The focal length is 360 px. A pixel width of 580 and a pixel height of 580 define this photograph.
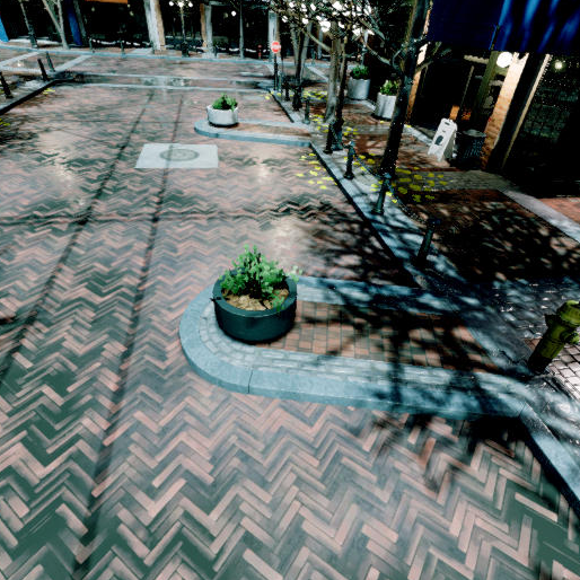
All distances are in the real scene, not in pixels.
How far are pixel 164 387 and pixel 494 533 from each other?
3.49m

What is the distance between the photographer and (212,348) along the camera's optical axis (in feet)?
14.3

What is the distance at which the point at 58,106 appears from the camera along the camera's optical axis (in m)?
13.9

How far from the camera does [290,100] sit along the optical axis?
16.6 m

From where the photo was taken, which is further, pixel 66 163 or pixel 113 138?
pixel 113 138

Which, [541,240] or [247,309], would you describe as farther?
[541,240]

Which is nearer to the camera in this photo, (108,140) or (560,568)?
(560,568)

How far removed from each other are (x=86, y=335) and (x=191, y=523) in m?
2.78

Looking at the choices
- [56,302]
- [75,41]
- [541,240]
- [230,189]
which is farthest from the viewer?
[75,41]

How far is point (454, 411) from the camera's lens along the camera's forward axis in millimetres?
3802

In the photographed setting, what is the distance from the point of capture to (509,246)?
22.4ft

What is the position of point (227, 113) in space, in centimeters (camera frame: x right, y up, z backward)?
(-201, 571, -1199)

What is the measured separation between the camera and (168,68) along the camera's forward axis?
23168mm

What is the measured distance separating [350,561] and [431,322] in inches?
124

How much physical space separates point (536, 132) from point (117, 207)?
9910 millimetres

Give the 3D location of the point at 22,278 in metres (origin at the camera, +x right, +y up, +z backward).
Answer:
(-4.01, 0.17, -5.53)

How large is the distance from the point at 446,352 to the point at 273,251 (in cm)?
337

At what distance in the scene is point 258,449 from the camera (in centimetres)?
351

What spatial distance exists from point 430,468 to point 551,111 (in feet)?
29.8

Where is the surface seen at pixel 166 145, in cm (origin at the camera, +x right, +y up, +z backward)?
(-364, 427, -1094)

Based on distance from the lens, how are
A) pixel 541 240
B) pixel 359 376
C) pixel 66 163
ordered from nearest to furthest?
pixel 359 376, pixel 541 240, pixel 66 163

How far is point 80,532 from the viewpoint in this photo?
114 inches

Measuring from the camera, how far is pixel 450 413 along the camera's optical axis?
383 centimetres
